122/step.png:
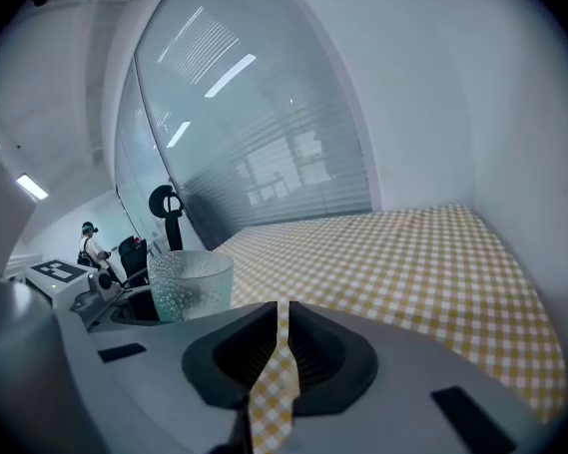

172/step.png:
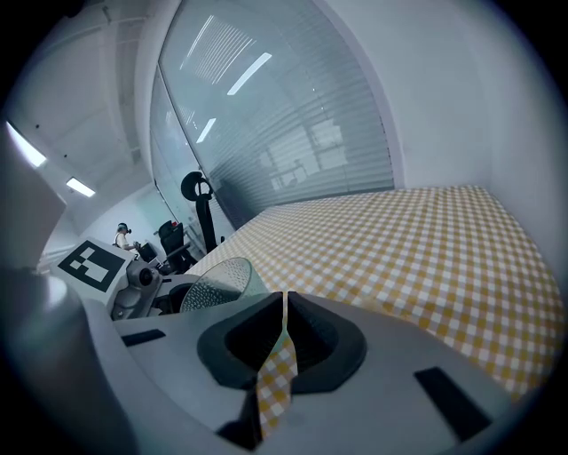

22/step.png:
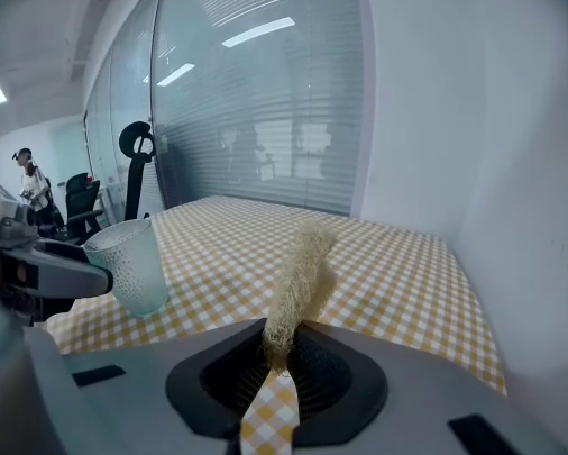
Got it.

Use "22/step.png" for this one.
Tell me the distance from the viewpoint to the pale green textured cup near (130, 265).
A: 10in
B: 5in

B

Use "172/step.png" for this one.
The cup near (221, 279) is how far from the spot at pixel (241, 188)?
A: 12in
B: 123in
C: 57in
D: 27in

D

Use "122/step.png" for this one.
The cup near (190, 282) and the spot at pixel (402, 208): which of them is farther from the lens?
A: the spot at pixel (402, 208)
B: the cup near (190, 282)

A

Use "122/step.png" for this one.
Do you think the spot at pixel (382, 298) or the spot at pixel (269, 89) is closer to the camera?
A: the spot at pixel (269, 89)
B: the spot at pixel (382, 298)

B

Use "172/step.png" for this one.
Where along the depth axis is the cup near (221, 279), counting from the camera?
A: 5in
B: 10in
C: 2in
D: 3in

A

